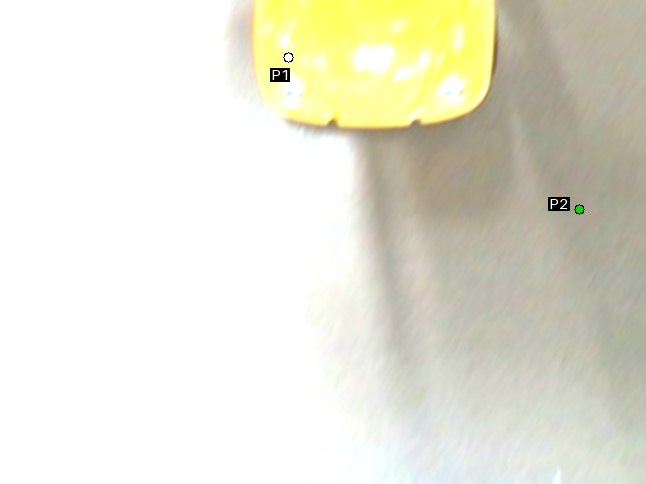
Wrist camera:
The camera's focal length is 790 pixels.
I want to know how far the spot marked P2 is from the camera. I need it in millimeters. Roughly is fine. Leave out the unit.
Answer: 156
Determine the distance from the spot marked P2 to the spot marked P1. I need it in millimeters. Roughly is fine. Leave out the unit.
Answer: 65
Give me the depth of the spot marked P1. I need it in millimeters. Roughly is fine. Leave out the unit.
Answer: 146
